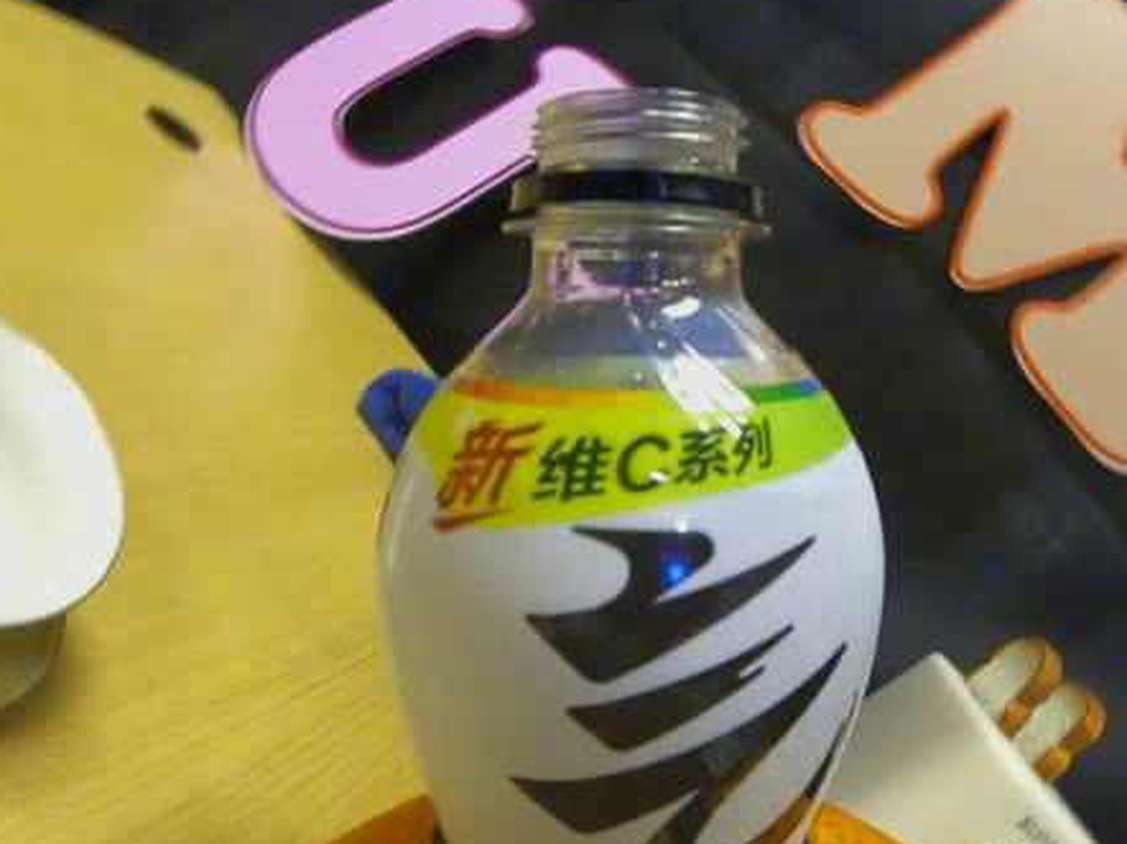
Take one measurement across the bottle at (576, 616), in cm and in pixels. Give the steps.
Real span ~ 5.6 cm
Edges: (391, 654), (881, 556)
Span in pixels = sqrt((881 - 391)**2 + (654 - 556)**2) = 500 px
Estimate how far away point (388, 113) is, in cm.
70.7
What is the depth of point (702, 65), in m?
0.642
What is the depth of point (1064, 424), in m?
0.570
